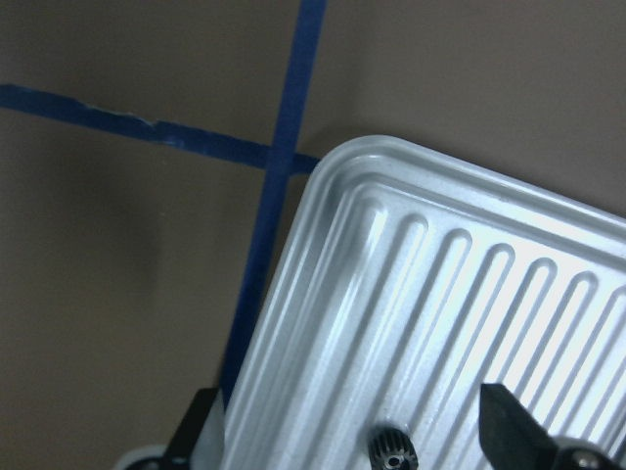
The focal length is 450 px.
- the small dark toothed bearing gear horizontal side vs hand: right
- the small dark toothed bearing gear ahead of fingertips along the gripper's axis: 0.039 m
